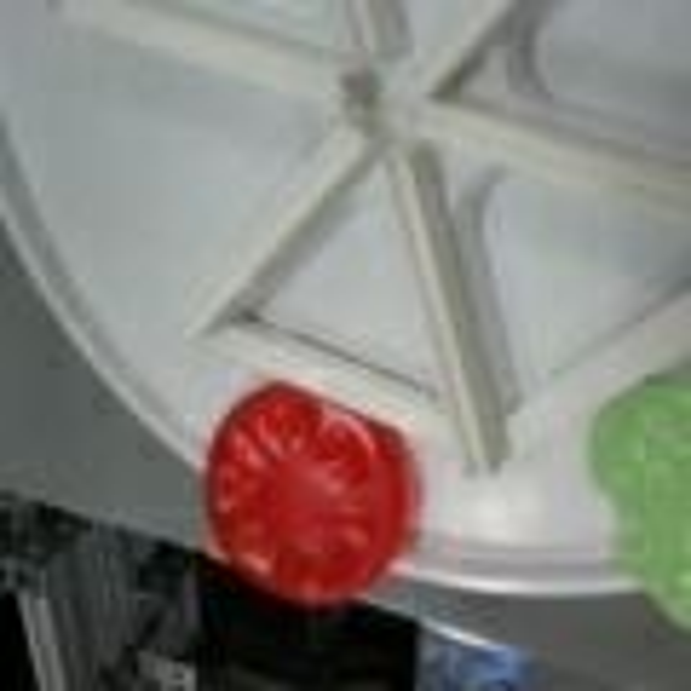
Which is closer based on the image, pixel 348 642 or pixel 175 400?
pixel 175 400

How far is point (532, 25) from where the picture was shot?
0.598 ft

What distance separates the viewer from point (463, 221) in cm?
20.6

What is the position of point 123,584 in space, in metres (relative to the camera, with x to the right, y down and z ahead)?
(-0.185, 0.157, 0.650)

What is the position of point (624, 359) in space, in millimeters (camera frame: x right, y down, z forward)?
(58, -3, 201)

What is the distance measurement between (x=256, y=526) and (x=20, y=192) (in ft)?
0.398

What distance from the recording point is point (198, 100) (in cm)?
22.7

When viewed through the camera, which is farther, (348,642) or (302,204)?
(348,642)

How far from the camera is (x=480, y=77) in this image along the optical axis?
7.36 inches

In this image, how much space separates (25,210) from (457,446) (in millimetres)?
149

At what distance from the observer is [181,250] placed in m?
0.250

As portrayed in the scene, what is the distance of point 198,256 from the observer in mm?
248

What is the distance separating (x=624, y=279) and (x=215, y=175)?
0.110 metres

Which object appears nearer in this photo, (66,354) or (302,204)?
(302,204)

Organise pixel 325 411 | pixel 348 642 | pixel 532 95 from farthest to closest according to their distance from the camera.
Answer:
pixel 348 642 > pixel 325 411 > pixel 532 95

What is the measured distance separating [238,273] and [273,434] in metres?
0.052

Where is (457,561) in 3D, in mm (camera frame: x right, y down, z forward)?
(24, 54, 250)

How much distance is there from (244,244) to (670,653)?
238 mm

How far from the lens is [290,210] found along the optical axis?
0.209 meters

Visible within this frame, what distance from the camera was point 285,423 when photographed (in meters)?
0.250

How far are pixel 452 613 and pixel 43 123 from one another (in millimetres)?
253

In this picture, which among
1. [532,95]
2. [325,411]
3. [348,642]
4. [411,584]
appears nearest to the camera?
[532,95]

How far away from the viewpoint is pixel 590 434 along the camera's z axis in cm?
21.8
